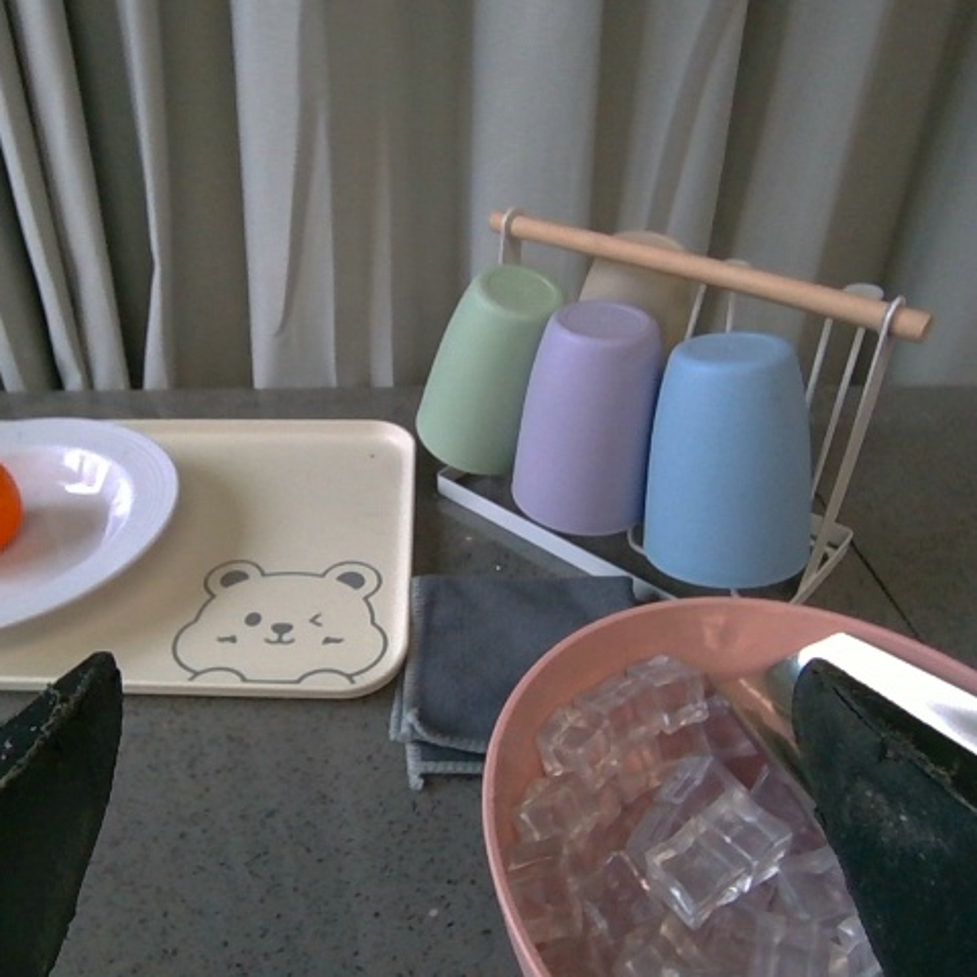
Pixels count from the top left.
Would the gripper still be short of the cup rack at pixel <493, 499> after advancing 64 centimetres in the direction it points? no
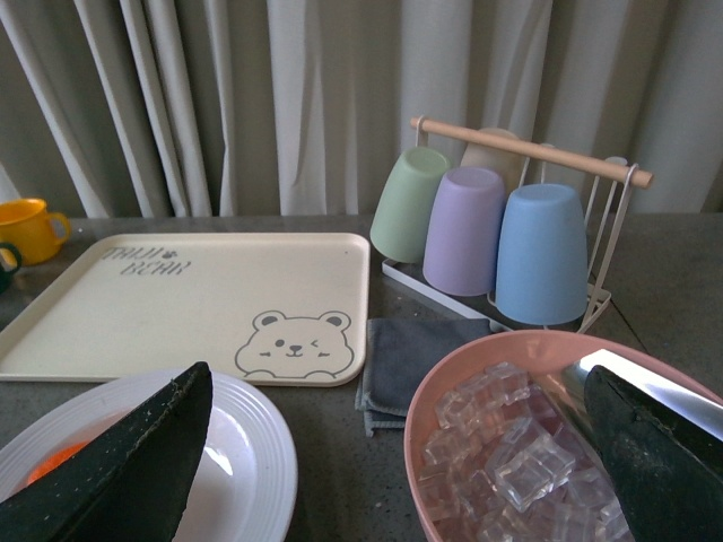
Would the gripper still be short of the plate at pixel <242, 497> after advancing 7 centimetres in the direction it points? yes
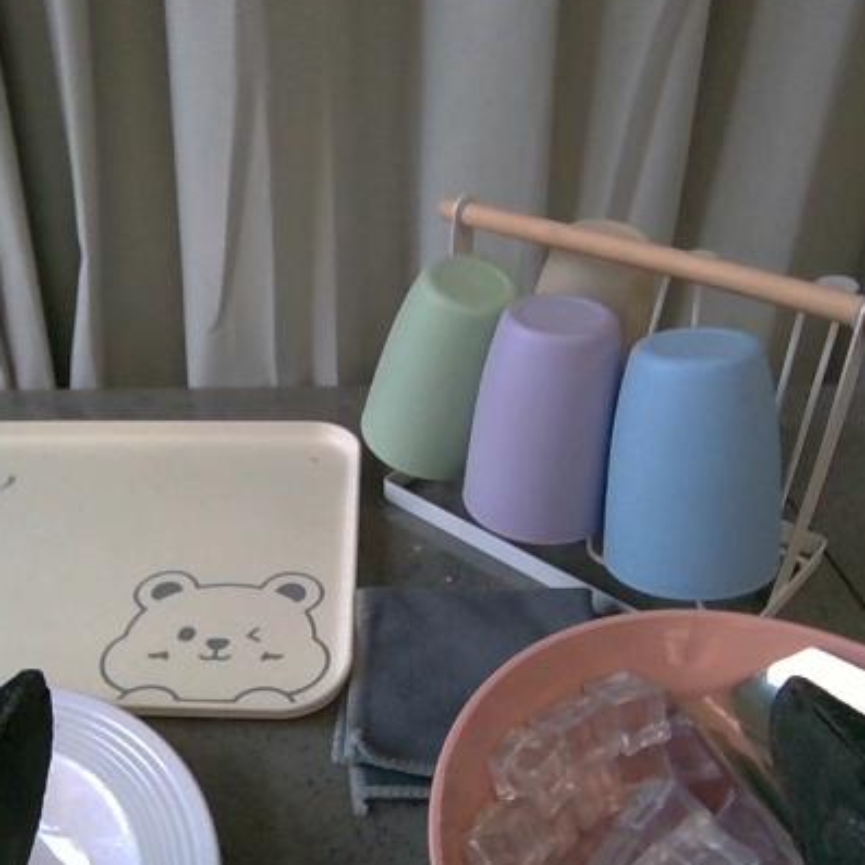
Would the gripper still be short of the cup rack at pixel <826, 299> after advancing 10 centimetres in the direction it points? yes
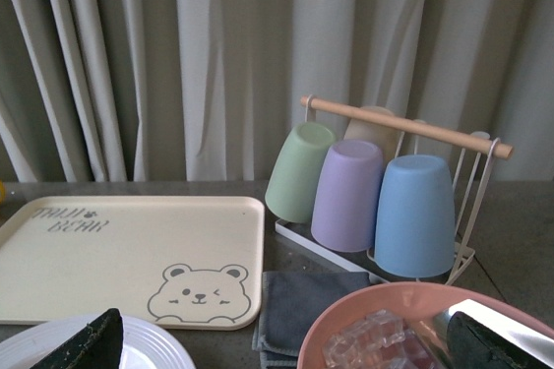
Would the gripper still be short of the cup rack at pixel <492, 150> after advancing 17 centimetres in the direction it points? yes
